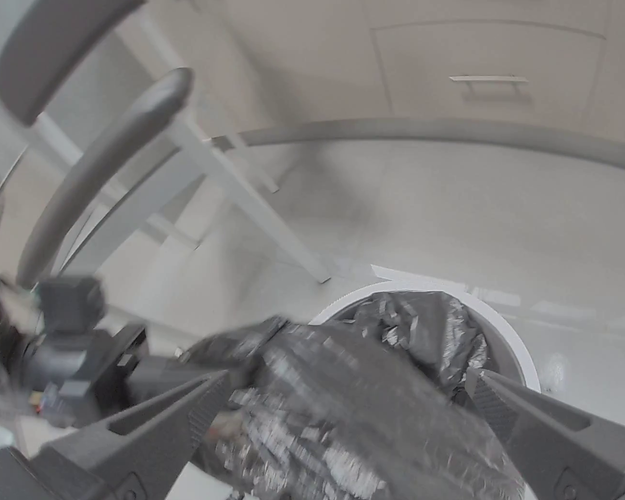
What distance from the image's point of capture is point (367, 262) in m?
0.533

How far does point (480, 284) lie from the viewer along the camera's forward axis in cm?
40.4

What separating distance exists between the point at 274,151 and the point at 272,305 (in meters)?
0.612

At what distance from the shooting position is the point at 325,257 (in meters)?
0.586

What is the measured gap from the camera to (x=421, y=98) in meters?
0.485

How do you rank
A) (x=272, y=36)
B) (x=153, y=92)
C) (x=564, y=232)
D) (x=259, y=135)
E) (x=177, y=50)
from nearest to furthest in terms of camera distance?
1. (x=153, y=92)
2. (x=564, y=232)
3. (x=272, y=36)
4. (x=177, y=50)
5. (x=259, y=135)

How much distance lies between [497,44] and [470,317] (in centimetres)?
49.4

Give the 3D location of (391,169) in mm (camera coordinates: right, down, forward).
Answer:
(212, -219, 636)

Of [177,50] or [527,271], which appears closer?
[527,271]

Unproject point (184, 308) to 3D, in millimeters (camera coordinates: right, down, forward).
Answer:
(-387, 173, 704)

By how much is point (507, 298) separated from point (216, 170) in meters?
0.514

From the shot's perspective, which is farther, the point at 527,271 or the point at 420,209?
the point at 420,209

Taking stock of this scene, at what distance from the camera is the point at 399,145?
66.8 cm

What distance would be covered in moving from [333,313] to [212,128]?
0.957 m

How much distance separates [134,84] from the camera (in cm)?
68.2

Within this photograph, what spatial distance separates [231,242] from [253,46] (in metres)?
0.551

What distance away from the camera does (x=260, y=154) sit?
0.957m

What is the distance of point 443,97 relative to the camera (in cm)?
45.7

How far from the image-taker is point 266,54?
53.9cm

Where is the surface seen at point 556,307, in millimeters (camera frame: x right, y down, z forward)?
(436, 106, 316)

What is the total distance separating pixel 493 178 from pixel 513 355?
0.506m

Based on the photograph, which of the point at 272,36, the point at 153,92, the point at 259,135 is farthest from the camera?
the point at 259,135
